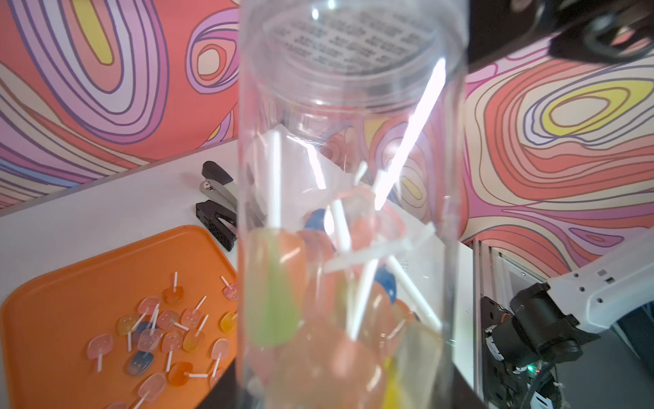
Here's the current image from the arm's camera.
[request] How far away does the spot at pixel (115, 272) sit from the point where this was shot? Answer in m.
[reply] 0.321 m
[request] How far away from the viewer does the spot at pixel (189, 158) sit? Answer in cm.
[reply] 54.5 cm
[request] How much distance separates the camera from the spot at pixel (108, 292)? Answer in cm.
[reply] 30.2 cm
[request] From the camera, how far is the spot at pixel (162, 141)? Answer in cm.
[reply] 52.5 cm
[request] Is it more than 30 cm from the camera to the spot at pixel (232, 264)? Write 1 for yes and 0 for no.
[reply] 1
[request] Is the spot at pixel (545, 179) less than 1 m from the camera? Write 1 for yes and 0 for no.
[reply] 1
